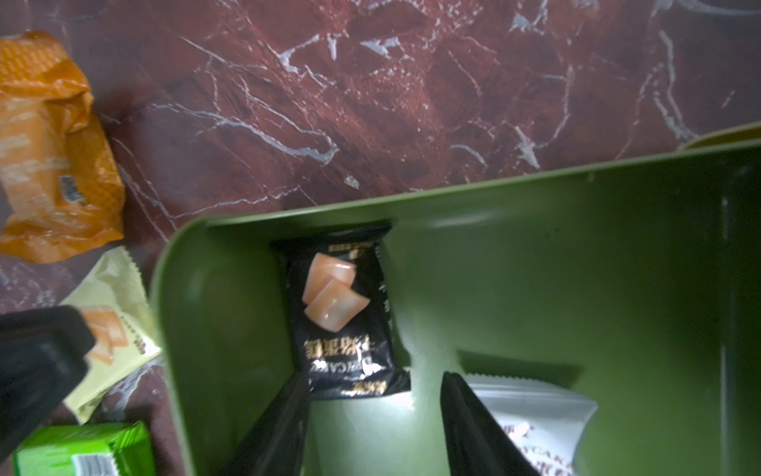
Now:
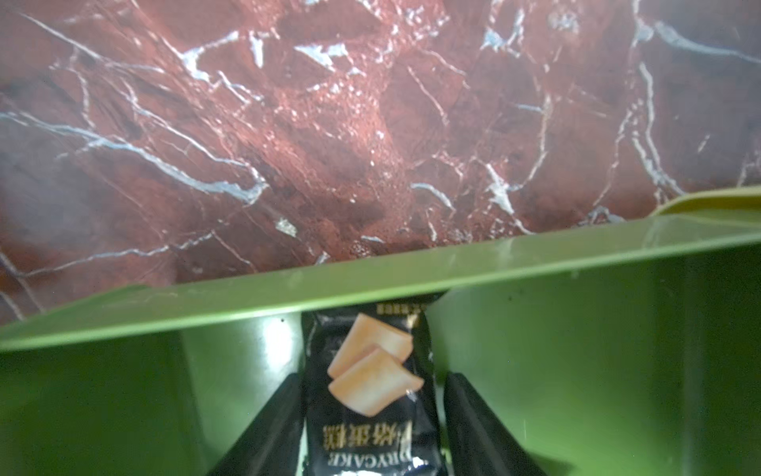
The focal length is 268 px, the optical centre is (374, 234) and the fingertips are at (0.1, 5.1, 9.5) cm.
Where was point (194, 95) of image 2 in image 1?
[287, 84]
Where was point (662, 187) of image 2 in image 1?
[684, 141]
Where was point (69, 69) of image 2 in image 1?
[206, 71]
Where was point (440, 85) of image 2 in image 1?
[475, 63]
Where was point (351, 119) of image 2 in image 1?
[402, 95]
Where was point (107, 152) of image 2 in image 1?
[228, 128]
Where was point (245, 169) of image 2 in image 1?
[322, 137]
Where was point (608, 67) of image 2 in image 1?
[627, 36]
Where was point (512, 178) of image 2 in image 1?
[538, 137]
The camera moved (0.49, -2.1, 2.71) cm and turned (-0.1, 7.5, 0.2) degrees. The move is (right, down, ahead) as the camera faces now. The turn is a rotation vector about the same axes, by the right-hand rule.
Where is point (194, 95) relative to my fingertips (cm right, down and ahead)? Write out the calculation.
Match in image 1: (287, 84)
Lens distortion: small
With the camera's turn undone = (287, 84) rotated by (0.1, -7.5, -0.2) degrees = (246, 76)
Parallax in x = 246 - 194 = 52 px
Pixels from centre = 246 - 374 = -128 px
Depth = (focal length × move right - pixels from centre × move ahead) / parallax = (268 × 0.49 - (-128) × 2.71) / 52 = (131.32 - (-346.88)) / 52 = 478.2 / 52 = 9.2 cm
Right of the camera ≈ -6.2 cm
Down from the camera ≈ -4.5 cm
From the fingertips = (right, down, depth) - fingertips = (-6.2, -4.5, 9.2) - (0.1, 5.1, 9.5) = (-6.3, -9.6, -0.3) cm
Between the fingers? no
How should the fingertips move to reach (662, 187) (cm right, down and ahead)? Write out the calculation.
Match in image 1: (684, 141)
Lens distortion: small
With the camera's turn undone = (684, 141) rotated by (0.1, -7.5, -0.2) degrees = (612, 151)
Parallax in x = 612 - 662 = -50 px
Pixels from centre = 612 - 374 = 238 px
Depth = (focal length × move right - pixels from centre × move ahead) / parallax = (268 × 0.49 - 238 × 2.71) / (-50) = (131.32 - 644.98) / (-50) = -513.66 / (-50) = 10.3 cm
Right of the camera = (x - centre x) × depth / focal length = (662 - 374) × 10.3 / 268 = 11.1 cm
Down from the camera = (y - centre y) × depth / focal length = (187 - 234) × 10.3 / 268 = -1.8 cm
From the fingertips = (right, down, depth) - fingertips = (11.1, -1.8, 10.3) - (0.1, 5.1, 9.5) = (11.0, -6.9, 0.8) cm
Between the fingers? no
